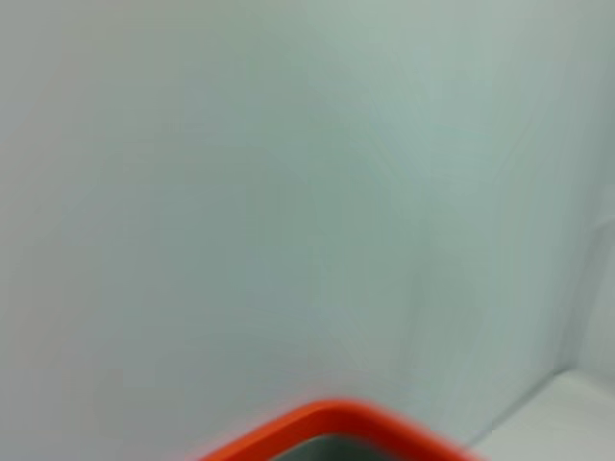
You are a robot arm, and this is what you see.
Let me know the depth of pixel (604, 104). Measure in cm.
57.7 centimetres
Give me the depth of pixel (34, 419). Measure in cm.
26.8 centimetres
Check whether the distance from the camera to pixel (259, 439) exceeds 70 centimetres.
No
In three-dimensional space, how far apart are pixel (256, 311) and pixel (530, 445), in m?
0.444 metres
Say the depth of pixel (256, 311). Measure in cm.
34.5 centimetres
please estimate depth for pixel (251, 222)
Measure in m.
0.319 metres
